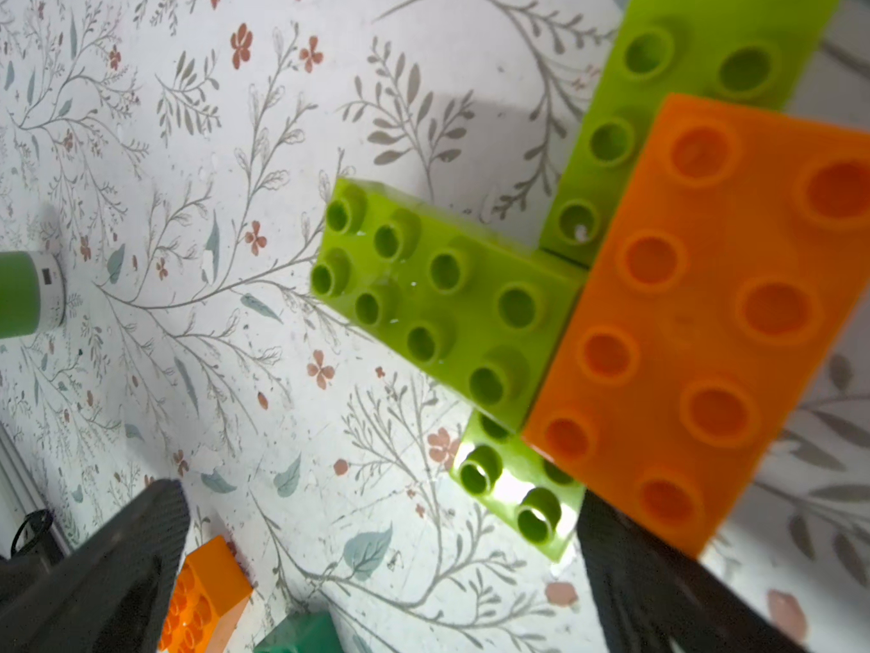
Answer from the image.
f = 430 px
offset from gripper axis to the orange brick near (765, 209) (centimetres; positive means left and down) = [-5, -7]
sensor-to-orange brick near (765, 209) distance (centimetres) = 6
